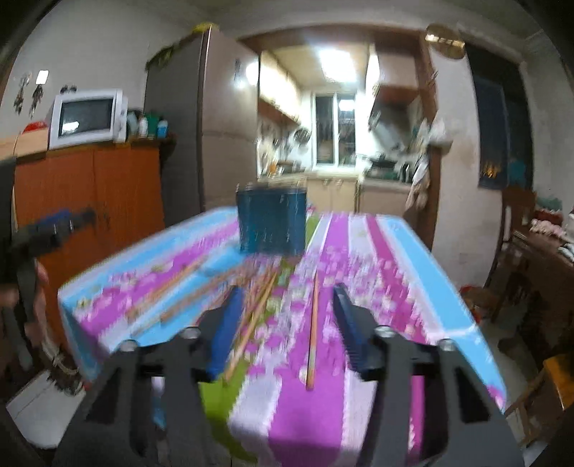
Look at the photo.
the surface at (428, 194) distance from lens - 1371 mm
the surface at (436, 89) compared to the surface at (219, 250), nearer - the surface at (219, 250)
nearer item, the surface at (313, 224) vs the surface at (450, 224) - the surface at (313, 224)
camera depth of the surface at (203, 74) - 845 mm
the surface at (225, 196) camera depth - 1197 mm
